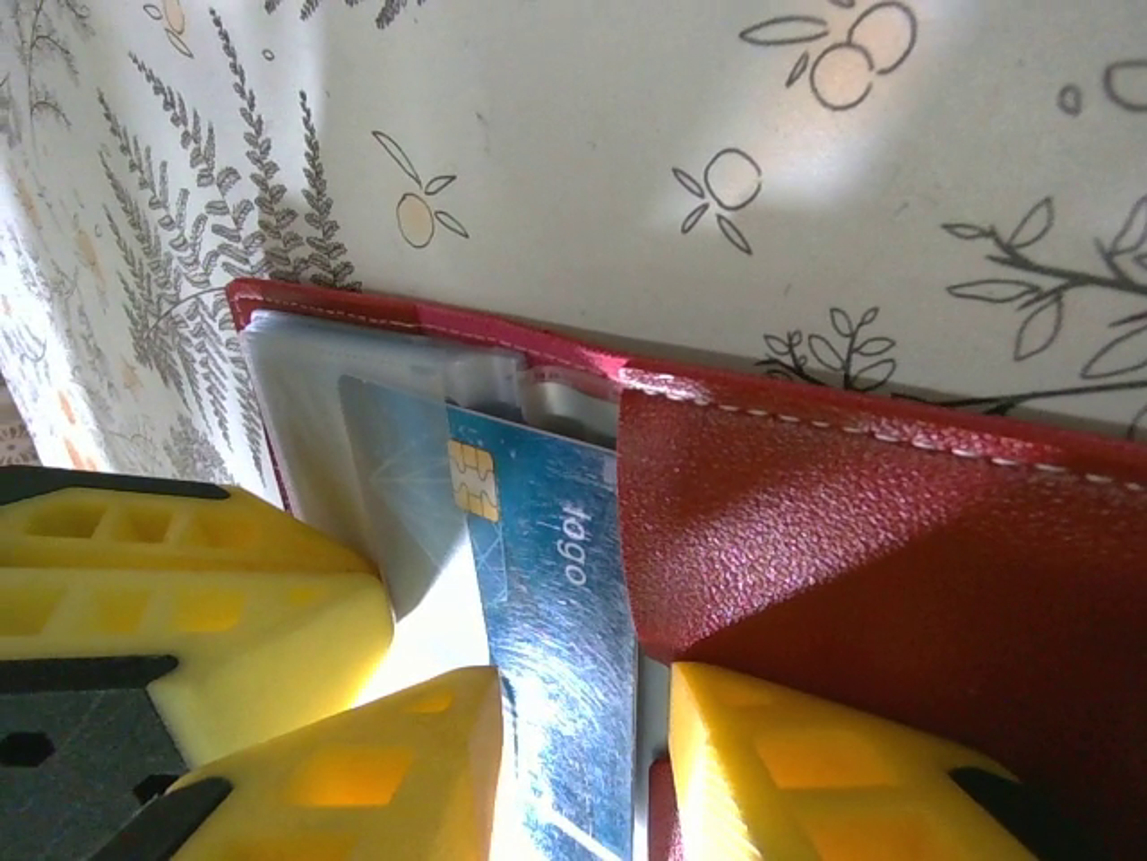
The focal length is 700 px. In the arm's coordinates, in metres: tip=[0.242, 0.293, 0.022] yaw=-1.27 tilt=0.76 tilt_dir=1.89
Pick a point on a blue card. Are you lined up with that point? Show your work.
Blue card: pixel (547, 610)
Going straight down, the gripper lands at: (612, 675)
Error right in the image ≈ -0.011 m
Error up in the image ≈ 0.006 m
Image right, in the arm's axes = (cos(yaw), sin(yaw)) = (cos(-1.27), sin(-1.27)) = (0.296, -0.955)
Image up, in the arm's axes = (-sin(yaw), cos(yaw)) = (0.955, 0.296)
Move = error right × image right + error up × image up = -0.011 × (0.296, -0.955) + 0.006 × (0.955, 0.296) = (0.002, 0.012) m
New position = tip + move = (0.242, 0.293) + (0.002, 0.012) = (0.244, 0.305) m
Length of the move = √(0.002² + 0.012²) = 0.012 m
Lined up (within 0.02 m)? 0.012 < 0.02, so yes
